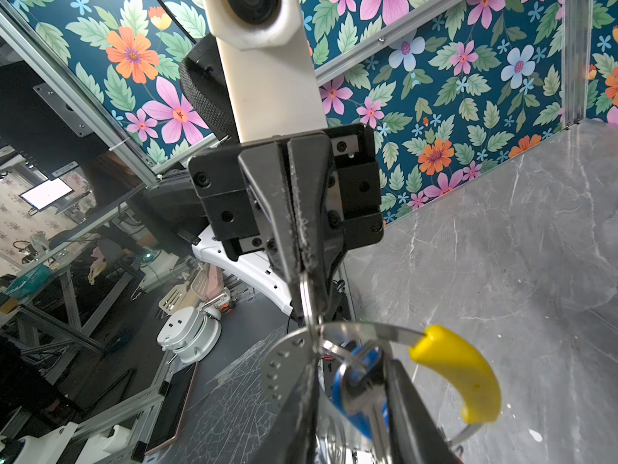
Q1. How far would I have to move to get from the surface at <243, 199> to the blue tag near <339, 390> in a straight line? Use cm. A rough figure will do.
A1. 10 centimeters

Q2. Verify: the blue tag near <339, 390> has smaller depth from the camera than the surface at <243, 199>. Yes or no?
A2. yes

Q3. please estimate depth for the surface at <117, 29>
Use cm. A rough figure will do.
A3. 55 centimeters

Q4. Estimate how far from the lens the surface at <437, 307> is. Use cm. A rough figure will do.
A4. 46 centimeters

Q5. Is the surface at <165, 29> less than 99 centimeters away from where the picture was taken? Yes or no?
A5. yes

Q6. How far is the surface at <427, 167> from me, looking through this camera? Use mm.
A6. 695 millimeters

